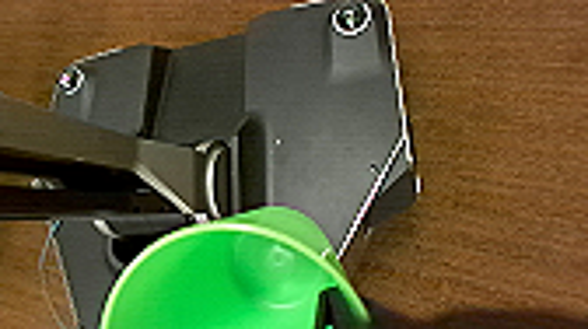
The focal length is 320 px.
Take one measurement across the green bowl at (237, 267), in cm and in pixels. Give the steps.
True size: about 8.7 cm
Endpoints: (127, 267), (341, 267)
Size in pixels = 341 - 127 = 214 px
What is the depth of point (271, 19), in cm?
51.2
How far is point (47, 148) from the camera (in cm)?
21.7
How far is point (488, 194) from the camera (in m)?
0.64
